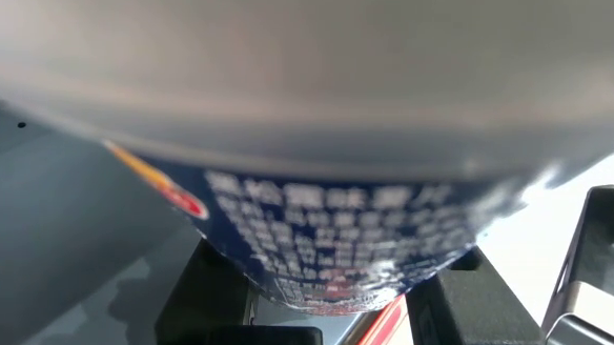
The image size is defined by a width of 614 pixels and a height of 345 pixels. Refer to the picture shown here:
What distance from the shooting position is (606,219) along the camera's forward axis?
461 millimetres

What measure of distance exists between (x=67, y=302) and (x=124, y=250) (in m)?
0.042

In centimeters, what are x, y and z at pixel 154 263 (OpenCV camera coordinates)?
(-10.1, 6.0, 22.1)

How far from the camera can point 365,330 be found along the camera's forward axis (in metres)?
0.215

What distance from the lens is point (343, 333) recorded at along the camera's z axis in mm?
206

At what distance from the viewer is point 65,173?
9.84 inches

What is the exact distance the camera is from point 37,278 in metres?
0.200

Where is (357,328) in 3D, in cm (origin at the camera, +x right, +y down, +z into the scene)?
(3.2, 9.8, 21.2)

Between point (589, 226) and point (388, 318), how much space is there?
0.397 m

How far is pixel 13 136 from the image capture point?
0.844 feet

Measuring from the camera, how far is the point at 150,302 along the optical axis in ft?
0.674

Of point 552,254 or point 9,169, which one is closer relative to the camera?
point 9,169

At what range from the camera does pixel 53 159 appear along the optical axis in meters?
0.255

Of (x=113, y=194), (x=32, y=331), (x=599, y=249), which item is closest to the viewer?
(x=32, y=331)

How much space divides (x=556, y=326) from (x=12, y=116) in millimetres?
563

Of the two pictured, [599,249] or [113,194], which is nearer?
[113,194]

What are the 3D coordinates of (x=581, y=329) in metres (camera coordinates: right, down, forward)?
(0.296, 0.169, 0.368)

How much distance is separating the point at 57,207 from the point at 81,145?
62 millimetres

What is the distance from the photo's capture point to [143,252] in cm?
22.4

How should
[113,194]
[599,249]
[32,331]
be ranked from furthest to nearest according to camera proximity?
[599,249] > [113,194] > [32,331]

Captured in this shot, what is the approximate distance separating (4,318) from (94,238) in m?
0.061

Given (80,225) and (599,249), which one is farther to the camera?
(599,249)

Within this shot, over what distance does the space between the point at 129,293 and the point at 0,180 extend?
0.130 m
